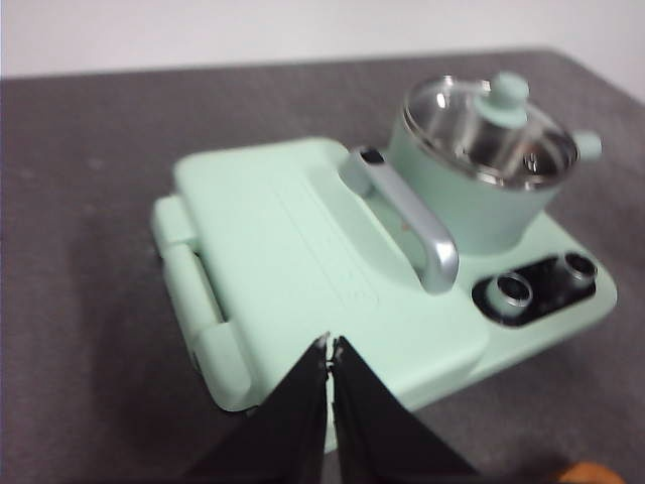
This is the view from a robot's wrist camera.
### Need the left-right offset of the lid @ <480, 126> wrt the fingertips.
right 12.9 cm

### What's the camera depth reading for the lid @ <480, 126>?
39.7 cm

